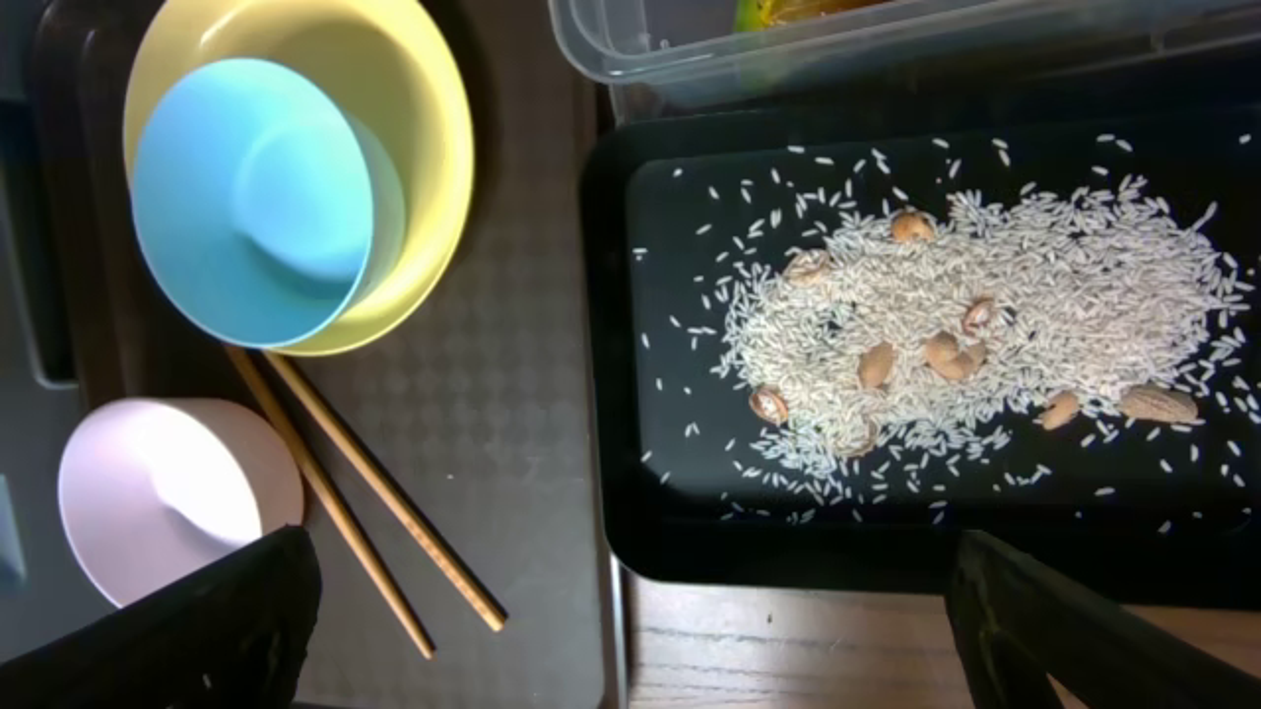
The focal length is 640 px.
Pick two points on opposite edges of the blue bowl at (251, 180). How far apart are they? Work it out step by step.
Actual size ≈ 12.1 cm
Opposite edges: (253, 60), (253, 345)
Size in the image = 345 - 60 = 285 px
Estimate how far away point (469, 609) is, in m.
0.336
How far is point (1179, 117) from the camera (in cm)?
23.7
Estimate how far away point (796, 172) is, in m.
0.269
